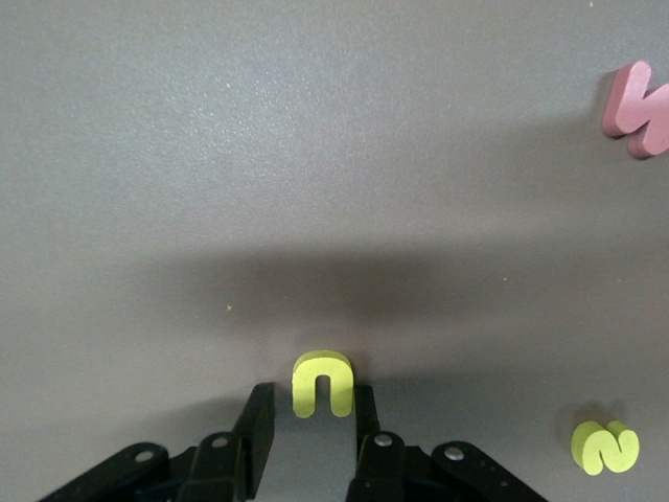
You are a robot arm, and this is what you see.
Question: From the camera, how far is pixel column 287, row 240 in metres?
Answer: 0.149

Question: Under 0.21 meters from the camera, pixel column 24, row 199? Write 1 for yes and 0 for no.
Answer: 1

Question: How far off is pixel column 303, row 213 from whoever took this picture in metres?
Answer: 0.148

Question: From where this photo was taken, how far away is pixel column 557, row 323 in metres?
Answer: 0.161

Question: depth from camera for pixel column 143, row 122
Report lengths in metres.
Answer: 0.140

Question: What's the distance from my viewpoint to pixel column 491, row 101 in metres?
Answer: 0.148

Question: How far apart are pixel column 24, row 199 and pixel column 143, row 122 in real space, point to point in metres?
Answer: 0.050

